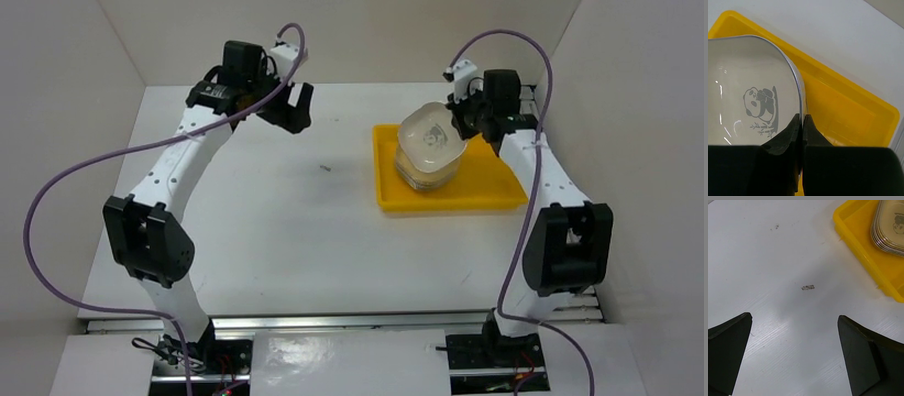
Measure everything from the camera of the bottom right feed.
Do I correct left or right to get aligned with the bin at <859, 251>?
right
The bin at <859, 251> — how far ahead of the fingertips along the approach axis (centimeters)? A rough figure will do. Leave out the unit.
21
